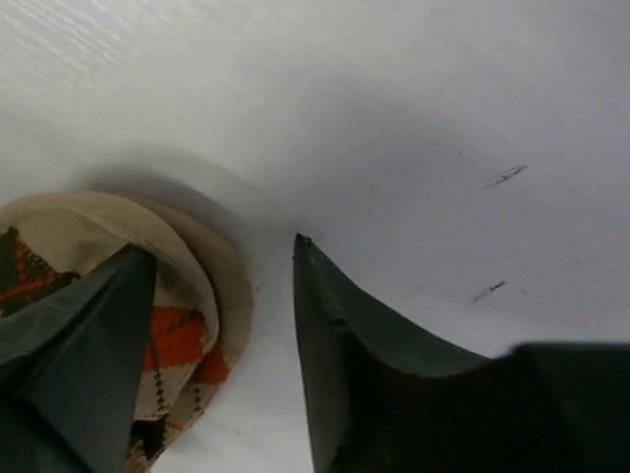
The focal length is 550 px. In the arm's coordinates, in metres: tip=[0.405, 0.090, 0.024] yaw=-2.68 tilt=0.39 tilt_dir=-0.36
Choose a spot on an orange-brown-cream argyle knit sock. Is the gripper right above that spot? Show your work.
Orange-brown-cream argyle knit sock: at (46, 239)
Spot straight below the gripper: (229, 235)
Error right in the image: about -0.045 m
Error up in the image: about 0.004 m
Image right, in the arm's axes = (cos(yaw), sin(yaw)) = (cos(-2.68), sin(-2.68)) = (-0.895, -0.445)
Image up, in the arm's axes = (-sin(yaw), cos(yaw)) = (0.445, -0.895)
Move = error right * image right + error up * image up = -0.045 * (-0.895, -0.445) + 0.004 * (0.445, -0.895) = (0.042, 0.016) m
New position = tip + move = (0.405, 0.090) + (0.042, 0.016) = (0.447, 0.106) m
Distance to move = sqrt(0.042^2 + 0.016^2) = 0.045 m
Lined up (within 0.02 m)? 0.045 >= 0.02, so no
